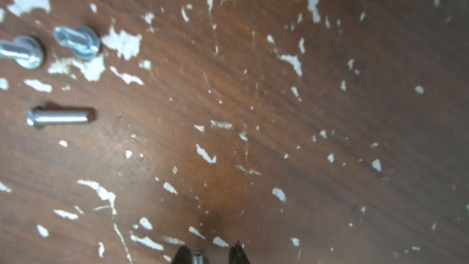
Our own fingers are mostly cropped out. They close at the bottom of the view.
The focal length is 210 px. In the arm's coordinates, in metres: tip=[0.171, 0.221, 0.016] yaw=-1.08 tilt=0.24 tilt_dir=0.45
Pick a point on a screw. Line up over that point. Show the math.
Screw: at (81, 40)
Where the gripper would land: (209, 241)
Error right in the image ~ -0.050 m
Error up in the image ~ 0.088 m
Image right, in the arm's axes = (cos(yaw), sin(yaw)) = (cos(-1.08), sin(-1.08)) = (0.471, -0.882)
Image up, in the arm's axes = (-sin(yaw), cos(yaw)) = (0.882, 0.471)
Move = error right * image right + error up * image up = -0.050 * (0.471, -0.882) + 0.088 * (0.882, 0.471) = (0.054, 0.086) m
Target = tip + move = (0.171, 0.221) + (0.054, 0.086) = (0.225, 0.307) m
Length of the move = sqrt(0.054**2 + 0.086**2) = 0.102 m
Lined up before the move (within 0.02 m)? 0.102 >= 0.02, so no
